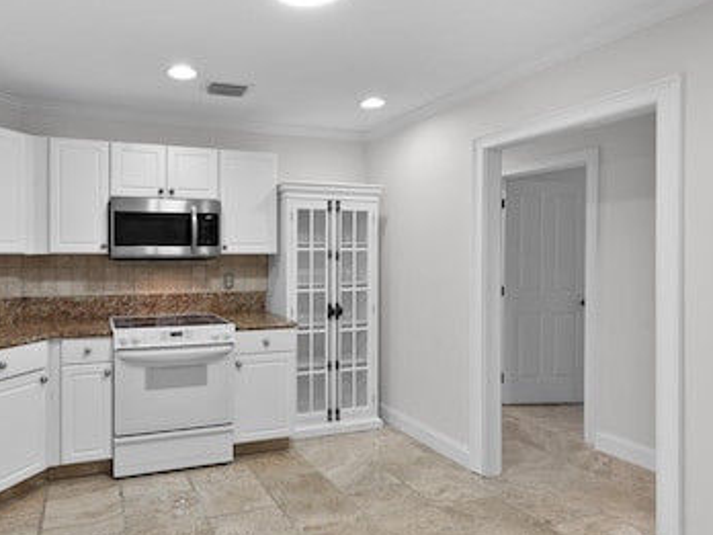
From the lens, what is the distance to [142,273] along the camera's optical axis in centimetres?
347

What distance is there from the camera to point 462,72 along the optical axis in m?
3.13

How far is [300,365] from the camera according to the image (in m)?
3.82

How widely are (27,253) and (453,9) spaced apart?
2732 mm

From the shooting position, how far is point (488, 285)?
11.0 ft

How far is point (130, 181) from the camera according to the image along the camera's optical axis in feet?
10.3

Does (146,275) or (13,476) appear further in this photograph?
(146,275)

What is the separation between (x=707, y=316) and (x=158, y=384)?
267 centimetres

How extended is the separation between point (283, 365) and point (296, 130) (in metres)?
1.96

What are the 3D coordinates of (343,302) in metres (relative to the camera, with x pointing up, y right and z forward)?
(-0.27, -0.17, 4.01)

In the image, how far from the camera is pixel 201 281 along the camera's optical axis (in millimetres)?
3715

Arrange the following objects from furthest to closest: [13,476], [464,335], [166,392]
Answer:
[464,335], [166,392], [13,476]

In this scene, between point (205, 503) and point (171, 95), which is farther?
point (171, 95)

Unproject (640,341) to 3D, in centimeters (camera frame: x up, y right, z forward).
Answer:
(-47, 173, 375)

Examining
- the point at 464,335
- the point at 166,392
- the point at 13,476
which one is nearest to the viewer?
the point at 13,476

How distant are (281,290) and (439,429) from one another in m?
1.47

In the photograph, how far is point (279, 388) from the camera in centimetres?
344

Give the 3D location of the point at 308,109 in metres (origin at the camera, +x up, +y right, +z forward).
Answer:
(1.17, -0.40, 3.66)

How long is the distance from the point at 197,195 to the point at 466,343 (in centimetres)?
207

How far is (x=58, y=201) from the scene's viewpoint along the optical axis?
288cm

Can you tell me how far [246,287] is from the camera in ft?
12.9

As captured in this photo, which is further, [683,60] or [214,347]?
[214,347]

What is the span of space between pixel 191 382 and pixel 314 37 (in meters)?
2.12
